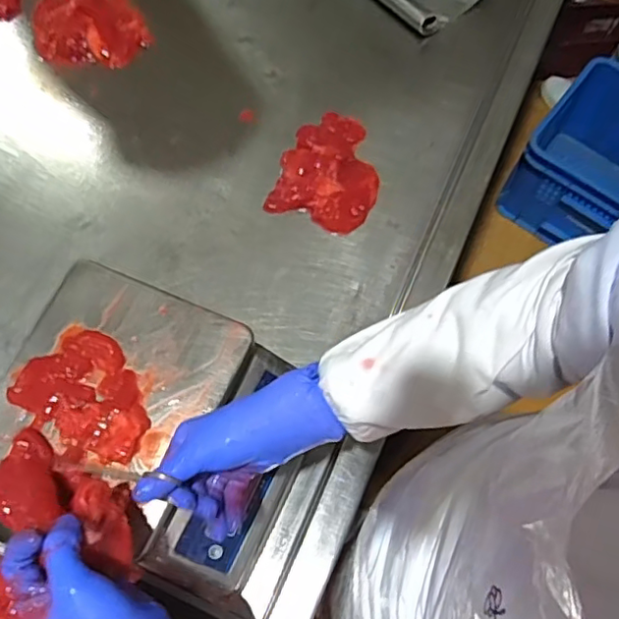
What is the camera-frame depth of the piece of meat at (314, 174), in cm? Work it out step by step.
Edges: (349, 117), (313, 223)
Actual size parallel to the image plane: about 13.6 cm
Size in pixels = sqrt((349 - 313)^2 + (223 - 117)^2) = 112 px
Focal length: about 590 px
Depth = focal length * actual size / size in pixels = 590 * 13.6 / 112 = 71.6 cm
